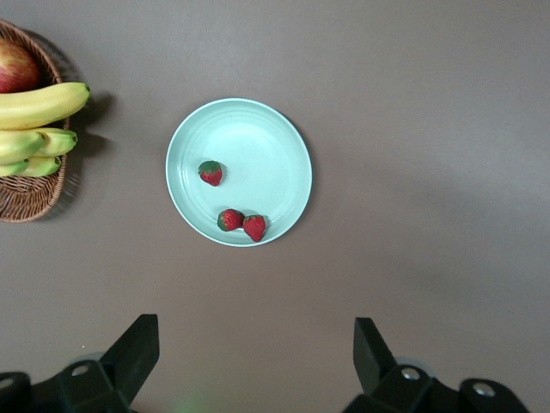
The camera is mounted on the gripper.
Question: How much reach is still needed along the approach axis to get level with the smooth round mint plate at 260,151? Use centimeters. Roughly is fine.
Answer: approximately 30 cm

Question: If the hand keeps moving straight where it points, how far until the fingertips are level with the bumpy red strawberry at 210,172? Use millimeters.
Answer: approximately 282 mm

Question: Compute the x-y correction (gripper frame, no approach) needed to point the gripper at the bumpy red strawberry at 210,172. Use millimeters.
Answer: left 78 mm and up 87 mm

